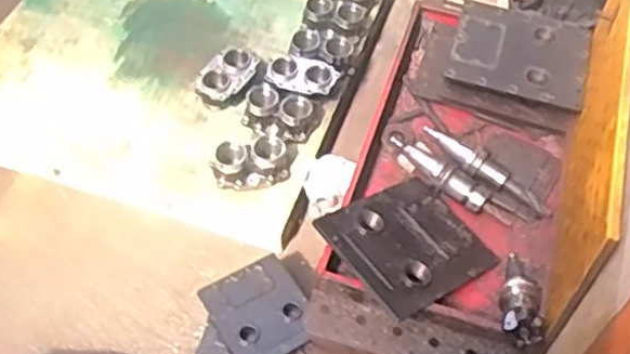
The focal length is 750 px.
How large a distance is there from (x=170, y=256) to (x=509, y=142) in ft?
3.384

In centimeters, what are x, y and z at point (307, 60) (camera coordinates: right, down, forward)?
(-2.0, -34.3, 217.9)

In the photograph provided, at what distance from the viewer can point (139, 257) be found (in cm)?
201.6

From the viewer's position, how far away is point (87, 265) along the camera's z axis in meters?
2.049

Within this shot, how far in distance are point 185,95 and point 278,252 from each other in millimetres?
558

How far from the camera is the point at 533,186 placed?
1320 millimetres

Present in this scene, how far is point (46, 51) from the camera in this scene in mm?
2237

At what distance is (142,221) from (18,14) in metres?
0.774

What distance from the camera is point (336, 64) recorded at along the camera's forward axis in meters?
2.191

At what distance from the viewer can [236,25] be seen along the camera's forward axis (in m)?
2.438

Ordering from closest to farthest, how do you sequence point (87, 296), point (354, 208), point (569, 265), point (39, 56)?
1. point (569, 265)
2. point (354, 208)
3. point (87, 296)
4. point (39, 56)

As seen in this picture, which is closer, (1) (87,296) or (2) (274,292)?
(2) (274,292)

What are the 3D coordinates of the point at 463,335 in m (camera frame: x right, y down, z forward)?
(0.229, 0.243, 1.149)

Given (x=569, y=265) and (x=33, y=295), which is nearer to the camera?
(x=569, y=265)

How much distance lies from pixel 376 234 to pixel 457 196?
0.573 ft

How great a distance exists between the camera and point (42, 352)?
1896 mm

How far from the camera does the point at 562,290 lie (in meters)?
1.054

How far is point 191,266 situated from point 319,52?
0.732 meters

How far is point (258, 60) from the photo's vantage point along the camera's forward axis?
2.201 metres

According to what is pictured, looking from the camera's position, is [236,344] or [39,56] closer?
[236,344]

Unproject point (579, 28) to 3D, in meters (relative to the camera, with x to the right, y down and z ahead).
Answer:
(0.492, -0.276, 1.375)

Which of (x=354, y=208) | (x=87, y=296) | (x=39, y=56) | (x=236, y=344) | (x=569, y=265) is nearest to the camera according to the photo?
(x=569, y=265)

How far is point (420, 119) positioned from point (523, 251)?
1.037 feet
